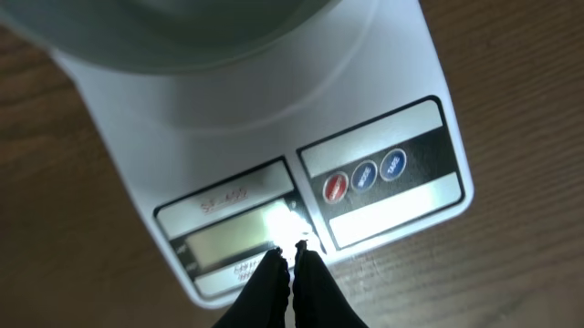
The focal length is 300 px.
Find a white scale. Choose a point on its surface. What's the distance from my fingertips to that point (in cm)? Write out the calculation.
Where the fingertips would meet: at (291, 269), depth: about 9.5 cm
White scale: at (283, 148), depth: about 13.2 cm
Ahead = object depth - fingertip depth = 13.2 - 9.5 = 3.7 cm
Right of the fingertips: about -0.4 cm
Down from the fingertips: about -4.1 cm
Distance = sqrt(ahead^2 + right^2 + down^2) = sqrt(3.7^2 + (-0.4)^2 + (-4.1)^2) = 5.5 cm
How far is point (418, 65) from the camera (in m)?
0.13
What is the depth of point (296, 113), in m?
0.13
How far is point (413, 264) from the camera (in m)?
0.16
